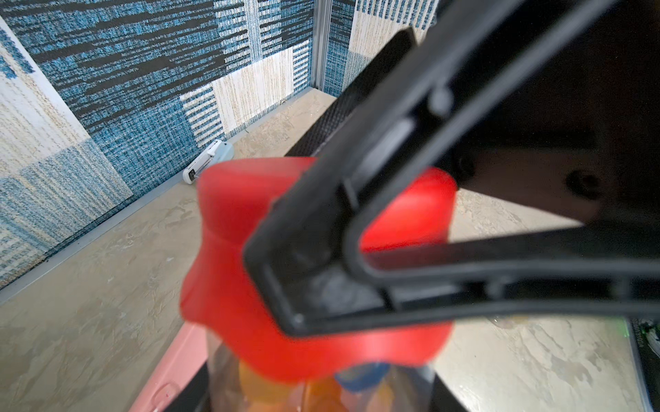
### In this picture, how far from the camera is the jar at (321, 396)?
roughly 0.060 meters

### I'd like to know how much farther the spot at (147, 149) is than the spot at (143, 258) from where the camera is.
roughly 0.069 meters

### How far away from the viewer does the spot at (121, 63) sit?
roughly 0.318 meters

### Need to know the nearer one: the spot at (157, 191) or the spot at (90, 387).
the spot at (90, 387)

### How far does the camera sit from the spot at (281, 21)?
roughly 0.518 meters

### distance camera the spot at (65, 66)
roughly 0.275 meters

